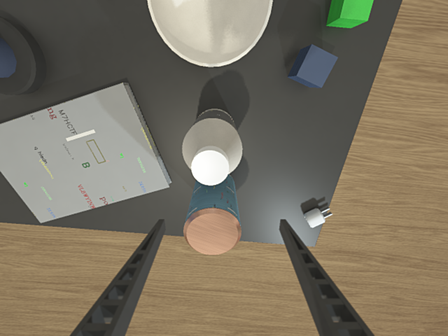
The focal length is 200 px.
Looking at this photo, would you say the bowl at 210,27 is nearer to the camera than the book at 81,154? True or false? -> true
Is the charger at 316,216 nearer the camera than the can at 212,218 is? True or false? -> false
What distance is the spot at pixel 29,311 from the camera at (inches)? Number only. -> 64.6
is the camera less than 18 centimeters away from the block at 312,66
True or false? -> false
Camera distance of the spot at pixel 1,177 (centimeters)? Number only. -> 32.9
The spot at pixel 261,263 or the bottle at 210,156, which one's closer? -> bottle at 210,156
